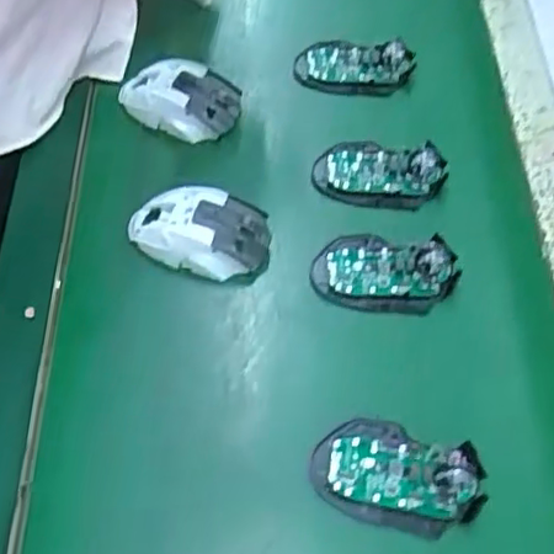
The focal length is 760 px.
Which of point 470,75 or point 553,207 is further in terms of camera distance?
point 470,75

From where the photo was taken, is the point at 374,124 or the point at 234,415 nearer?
the point at 234,415

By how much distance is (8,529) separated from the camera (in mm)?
497

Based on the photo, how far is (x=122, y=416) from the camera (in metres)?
0.558

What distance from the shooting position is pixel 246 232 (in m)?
0.615

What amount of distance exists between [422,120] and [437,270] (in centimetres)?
25.5

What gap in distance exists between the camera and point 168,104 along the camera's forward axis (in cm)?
69.5

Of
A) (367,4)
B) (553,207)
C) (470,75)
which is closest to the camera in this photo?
(553,207)

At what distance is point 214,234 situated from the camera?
60.6 centimetres

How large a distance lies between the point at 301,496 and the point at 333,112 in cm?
47.6

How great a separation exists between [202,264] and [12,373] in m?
0.168

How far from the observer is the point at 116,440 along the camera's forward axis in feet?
1.782

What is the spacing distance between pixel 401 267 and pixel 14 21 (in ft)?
1.229

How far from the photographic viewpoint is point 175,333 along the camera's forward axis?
0.596 metres

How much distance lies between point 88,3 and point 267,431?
42.0 cm

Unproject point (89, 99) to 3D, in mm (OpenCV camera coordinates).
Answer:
(-182, -171, 740)

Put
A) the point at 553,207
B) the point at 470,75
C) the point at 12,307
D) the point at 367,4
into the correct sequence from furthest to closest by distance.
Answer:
the point at 367,4 > the point at 470,75 > the point at 553,207 > the point at 12,307

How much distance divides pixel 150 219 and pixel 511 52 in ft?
1.375

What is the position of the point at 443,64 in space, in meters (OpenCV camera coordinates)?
(0.177, -0.225, 0.830)

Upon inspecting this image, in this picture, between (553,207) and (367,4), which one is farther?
(367,4)

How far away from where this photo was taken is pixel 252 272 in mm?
613

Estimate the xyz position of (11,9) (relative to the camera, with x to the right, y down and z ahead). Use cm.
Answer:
(-21.3, -21.4, 61.7)

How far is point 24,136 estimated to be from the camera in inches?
25.73
